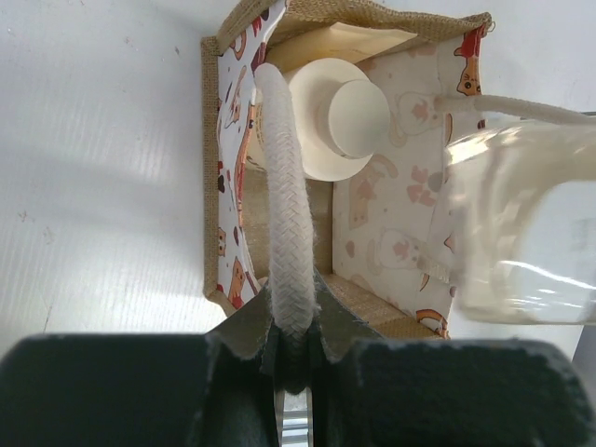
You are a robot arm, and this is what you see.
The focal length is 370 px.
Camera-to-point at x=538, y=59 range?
~0.473 m.
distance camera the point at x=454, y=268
~0.243 m.
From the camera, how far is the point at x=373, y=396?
~0.036 m.
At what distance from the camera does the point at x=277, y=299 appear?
~0.085 m.
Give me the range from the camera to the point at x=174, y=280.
~0.316 m.
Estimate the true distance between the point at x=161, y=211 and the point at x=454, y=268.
~0.228 m.
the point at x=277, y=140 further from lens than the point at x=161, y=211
Nope.
